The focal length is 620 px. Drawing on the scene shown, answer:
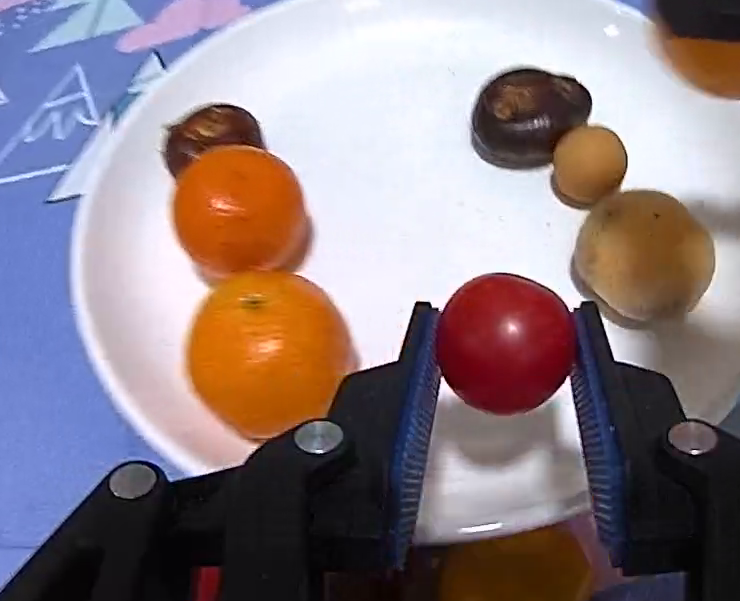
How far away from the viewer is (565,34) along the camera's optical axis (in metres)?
0.252

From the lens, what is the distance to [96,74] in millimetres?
320

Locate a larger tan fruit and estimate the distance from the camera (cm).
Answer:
[644, 255], 16.6 cm

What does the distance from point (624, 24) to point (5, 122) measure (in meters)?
0.344

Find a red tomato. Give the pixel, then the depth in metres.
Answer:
(506, 355), 0.110 metres

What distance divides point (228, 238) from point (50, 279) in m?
0.108

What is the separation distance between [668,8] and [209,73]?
21.0cm

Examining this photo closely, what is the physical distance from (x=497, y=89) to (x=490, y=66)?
1.86 inches

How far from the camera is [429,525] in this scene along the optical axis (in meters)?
0.135

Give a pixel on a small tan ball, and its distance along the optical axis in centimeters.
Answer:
(590, 163), 19.8 centimeters

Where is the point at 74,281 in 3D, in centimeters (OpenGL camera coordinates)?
(-9.9, 0.2, -18.9)

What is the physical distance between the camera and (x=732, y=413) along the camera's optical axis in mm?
170

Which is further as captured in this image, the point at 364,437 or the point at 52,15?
the point at 52,15

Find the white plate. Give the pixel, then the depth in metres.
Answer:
(352, 52), 0.271 metres

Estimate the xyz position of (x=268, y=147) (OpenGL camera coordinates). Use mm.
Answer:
(-44, 63, -253)

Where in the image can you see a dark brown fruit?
[211,133]

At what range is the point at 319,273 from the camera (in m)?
0.216

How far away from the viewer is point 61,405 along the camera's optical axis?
0.208 m

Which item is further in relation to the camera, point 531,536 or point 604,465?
point 531,536

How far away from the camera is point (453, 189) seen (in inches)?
9.05

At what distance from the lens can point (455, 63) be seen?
0.267 m
